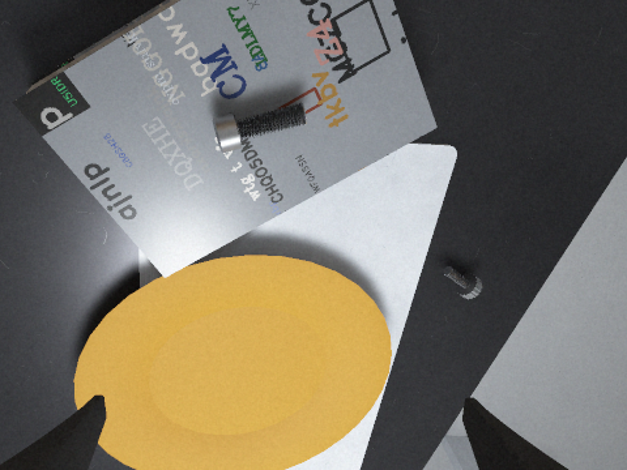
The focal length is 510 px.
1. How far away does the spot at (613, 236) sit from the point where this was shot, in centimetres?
Around 155.4 cm.
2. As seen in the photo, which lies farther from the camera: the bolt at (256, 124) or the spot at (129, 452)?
The spot at (129, 452).
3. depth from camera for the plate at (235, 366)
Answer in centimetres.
Around 40.3 cm.
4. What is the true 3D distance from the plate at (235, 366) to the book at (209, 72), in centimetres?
Around 23.6 cm.
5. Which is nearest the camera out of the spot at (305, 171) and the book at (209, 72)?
The book at (209, 72).
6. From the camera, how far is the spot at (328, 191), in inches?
Around 13.6 in.
